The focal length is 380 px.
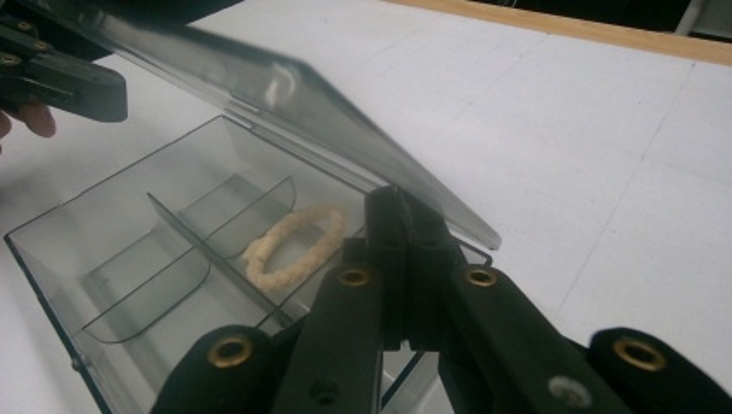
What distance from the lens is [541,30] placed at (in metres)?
0.378

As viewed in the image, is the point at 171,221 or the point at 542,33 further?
the point at 542,33

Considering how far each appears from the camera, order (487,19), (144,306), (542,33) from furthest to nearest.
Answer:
(487,19) → (542,33) → (144,306)

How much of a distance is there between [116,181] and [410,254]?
18.9 cm

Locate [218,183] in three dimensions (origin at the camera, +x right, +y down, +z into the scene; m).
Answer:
(-0.098, -0.015, 0.251)

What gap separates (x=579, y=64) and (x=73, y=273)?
398mm

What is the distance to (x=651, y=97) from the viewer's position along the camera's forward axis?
276mm

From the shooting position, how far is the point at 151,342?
174 millimetres

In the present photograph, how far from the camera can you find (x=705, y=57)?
1.047 ft

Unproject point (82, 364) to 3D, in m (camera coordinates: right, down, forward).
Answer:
(-0.096, 0.054, 0.127)

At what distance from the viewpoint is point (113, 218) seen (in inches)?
8.38

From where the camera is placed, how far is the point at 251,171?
25.6 cm

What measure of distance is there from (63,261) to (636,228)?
30.9 cm

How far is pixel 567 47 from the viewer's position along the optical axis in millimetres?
344

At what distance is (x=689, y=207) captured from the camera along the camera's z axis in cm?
20.2

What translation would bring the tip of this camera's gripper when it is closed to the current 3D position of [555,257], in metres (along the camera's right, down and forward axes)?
(0.086, 0.019, 0.075)

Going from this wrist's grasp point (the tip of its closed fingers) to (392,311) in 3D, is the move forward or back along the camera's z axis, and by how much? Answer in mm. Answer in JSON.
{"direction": "back", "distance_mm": 33}

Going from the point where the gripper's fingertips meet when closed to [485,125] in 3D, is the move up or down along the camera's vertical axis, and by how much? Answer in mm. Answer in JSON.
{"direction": "up", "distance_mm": 66}

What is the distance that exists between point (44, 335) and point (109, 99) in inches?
4.87

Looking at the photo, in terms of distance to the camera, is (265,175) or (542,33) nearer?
(265,175)

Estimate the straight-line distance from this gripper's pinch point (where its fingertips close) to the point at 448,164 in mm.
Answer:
143

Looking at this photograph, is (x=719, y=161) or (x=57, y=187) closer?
(x=719, y=161)

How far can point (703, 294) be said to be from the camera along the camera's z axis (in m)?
0.167

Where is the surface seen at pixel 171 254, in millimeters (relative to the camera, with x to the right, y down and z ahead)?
(-109, 27, 211)

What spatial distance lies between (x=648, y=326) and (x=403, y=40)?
0.327m

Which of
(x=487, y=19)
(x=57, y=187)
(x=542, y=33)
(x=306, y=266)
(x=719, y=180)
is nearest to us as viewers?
(x=306, y=266)

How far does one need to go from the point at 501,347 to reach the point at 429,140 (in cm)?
22.2
